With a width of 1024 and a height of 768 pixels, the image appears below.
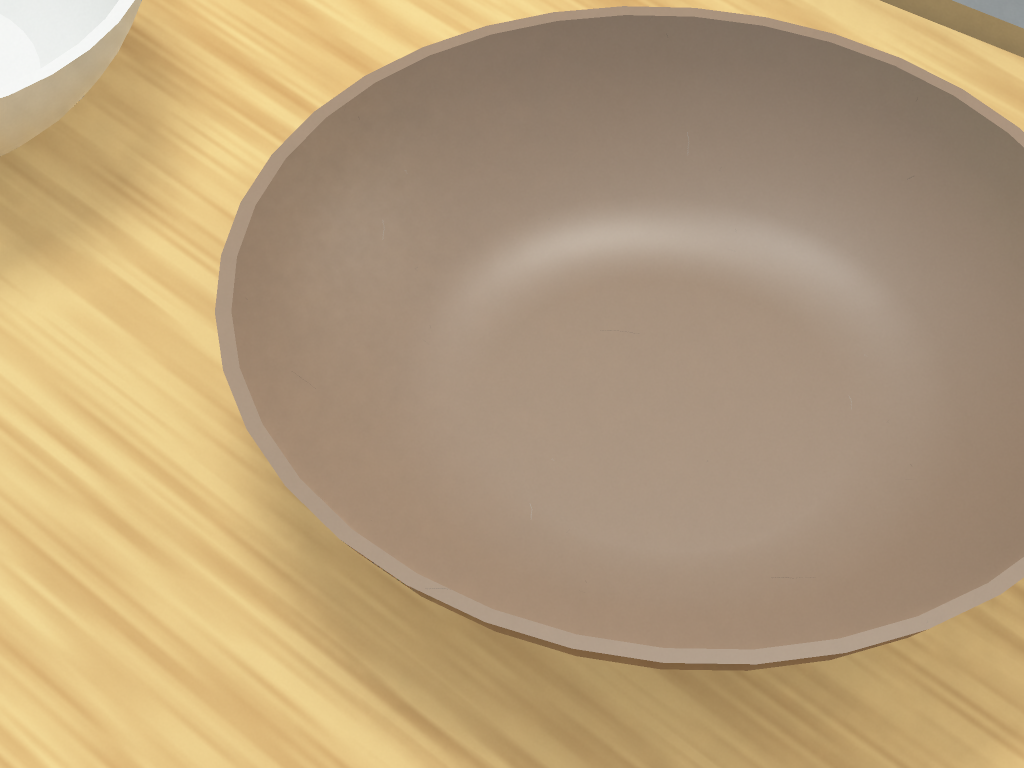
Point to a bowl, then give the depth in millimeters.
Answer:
[648,335], 489 millimeters

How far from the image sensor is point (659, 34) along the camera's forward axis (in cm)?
51.0

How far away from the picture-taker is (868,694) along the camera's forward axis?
0.435 meters

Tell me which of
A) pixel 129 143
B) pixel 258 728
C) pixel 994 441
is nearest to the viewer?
pixel 258 728

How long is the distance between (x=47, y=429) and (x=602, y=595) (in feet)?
0.374

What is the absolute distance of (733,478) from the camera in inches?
18.25

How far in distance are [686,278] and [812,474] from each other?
57 millimetres

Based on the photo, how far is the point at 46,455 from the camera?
46.7 cm

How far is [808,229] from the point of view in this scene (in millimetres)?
505

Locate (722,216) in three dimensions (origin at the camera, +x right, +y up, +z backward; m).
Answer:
(0.044, 0.035, -0.509)

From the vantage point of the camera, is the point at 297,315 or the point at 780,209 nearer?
the point at 297,315

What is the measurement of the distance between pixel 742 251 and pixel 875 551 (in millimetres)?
84

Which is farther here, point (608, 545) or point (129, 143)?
point (129, 143)

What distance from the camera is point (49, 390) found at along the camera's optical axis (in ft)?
1.571

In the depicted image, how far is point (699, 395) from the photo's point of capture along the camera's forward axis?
1.569 feet

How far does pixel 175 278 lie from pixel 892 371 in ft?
0.481

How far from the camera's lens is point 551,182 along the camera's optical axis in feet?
1.667

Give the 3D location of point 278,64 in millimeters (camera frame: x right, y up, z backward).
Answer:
(-52, 72, -550)
